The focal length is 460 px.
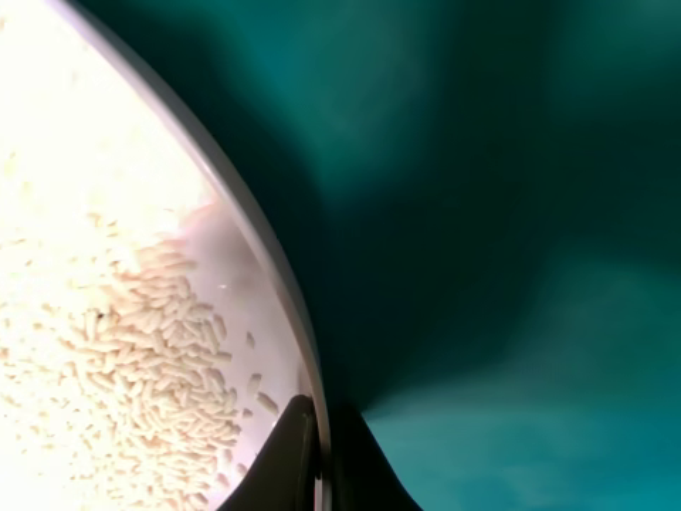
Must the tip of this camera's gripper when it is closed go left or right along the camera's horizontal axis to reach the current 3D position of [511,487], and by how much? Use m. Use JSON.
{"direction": "right", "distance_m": 0.043}

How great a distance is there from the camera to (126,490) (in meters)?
0.12

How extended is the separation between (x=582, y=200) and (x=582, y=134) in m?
0.01

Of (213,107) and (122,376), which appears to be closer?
(213,107)

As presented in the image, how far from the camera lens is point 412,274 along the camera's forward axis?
0.09 meters

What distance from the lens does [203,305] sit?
9.7 centimetres

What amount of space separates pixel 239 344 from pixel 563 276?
6.5 centimetres

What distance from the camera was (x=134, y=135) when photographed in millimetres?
84

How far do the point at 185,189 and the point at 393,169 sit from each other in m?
0.04

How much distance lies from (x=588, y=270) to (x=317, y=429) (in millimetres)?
54

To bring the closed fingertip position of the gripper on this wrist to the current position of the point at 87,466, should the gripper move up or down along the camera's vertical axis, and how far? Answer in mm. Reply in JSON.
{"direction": "down", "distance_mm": 22}

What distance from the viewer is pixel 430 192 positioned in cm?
7.7

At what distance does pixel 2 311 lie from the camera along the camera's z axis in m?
0.10

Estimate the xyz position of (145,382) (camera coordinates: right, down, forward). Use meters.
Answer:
(-0.045, 0.029, 0.104)

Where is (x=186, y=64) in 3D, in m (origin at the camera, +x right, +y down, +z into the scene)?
(-0.026, -0.032, 0.077)

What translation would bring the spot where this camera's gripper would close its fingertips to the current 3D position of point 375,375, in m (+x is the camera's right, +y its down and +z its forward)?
(0.012, -0.009, 0.003)

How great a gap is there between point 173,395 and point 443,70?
0.09m

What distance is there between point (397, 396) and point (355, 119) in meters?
0.06

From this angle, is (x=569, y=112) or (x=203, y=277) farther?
(x=203, y=277)

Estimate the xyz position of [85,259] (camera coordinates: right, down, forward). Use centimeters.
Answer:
(-5.4, 0.1, 9.6)

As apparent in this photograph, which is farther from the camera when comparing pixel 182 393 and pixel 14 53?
pixel 182 393

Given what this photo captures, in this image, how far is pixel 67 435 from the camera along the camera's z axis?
0.377ft

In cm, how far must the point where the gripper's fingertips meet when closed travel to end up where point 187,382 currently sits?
3.2

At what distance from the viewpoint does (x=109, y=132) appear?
0.09m

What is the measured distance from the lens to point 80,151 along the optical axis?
87mm
